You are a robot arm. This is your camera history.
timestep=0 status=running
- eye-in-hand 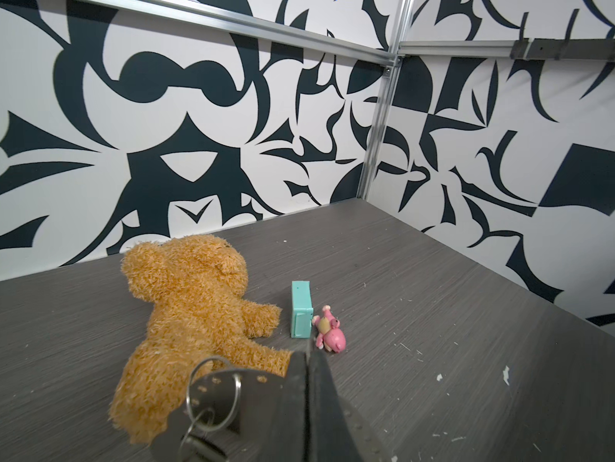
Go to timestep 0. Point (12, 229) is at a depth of 17.0 inches.
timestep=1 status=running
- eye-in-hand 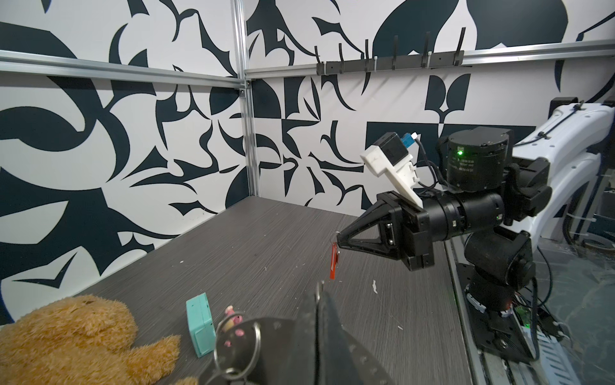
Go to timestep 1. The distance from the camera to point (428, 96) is 24.4 inches.
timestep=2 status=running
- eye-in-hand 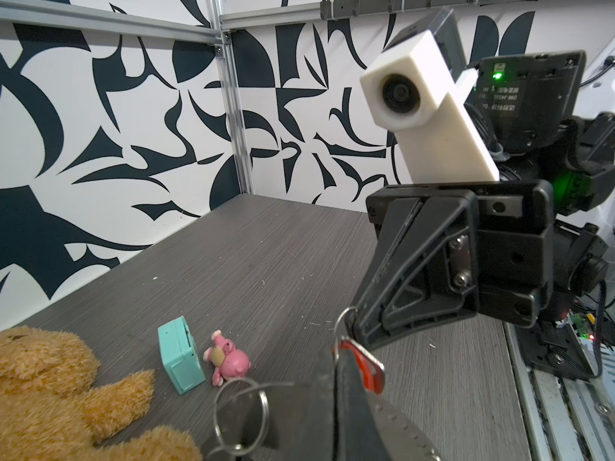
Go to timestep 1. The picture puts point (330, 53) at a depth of 27.3 inches.
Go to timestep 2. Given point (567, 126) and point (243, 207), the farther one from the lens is point (243, 207).
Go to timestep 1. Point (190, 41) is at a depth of 25.1 inches.
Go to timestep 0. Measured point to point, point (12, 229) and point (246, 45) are 20.8 inches apart.
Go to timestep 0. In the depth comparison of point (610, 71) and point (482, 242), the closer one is point (610, 71).
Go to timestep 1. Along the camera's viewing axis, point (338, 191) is 32.1 inches out.
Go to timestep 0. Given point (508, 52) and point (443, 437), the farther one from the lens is point (508, 52).
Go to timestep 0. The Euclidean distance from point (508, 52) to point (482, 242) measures 16.8 inches.
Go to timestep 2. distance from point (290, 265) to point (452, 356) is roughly 12.3 inches
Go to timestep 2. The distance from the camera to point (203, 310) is 17.7 inches.
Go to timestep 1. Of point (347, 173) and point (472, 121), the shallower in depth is point (472, 121).
